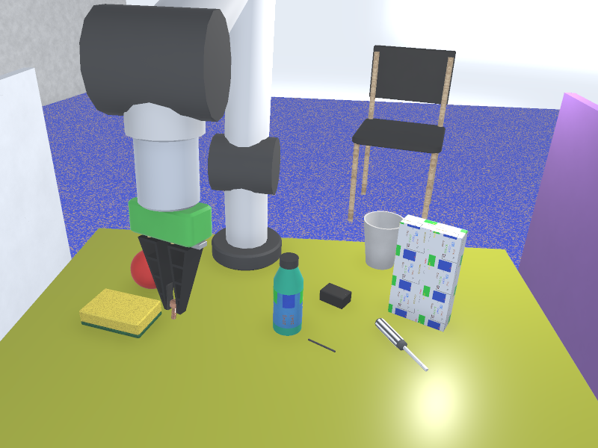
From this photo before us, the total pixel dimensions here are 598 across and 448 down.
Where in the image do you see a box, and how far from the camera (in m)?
[426,271], 0.835 m

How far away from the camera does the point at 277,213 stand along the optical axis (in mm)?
2830

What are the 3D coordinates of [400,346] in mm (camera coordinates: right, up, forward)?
(158, -192, 809)

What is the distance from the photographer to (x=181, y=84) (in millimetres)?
479

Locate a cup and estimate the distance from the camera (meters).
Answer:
(381,238), 0.990 meters

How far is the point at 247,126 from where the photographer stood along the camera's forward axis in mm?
929

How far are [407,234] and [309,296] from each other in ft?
0.736

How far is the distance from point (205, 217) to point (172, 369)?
1.005 feet

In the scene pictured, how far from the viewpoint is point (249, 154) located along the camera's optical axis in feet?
3.056

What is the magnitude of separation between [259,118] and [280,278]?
1.012ft

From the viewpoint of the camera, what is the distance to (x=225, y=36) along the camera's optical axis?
537mm

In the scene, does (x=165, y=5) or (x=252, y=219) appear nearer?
(x=165, y=5)

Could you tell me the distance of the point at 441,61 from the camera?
2661 millimetres

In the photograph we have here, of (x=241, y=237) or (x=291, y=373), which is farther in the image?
(x=241, y=237)

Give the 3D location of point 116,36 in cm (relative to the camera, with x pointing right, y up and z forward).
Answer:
(-16.8, 17.2, 47.5)

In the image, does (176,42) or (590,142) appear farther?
(590,142)

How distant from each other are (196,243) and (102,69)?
0.647 feet

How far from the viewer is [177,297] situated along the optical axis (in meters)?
0.611

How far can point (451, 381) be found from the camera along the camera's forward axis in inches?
29.92
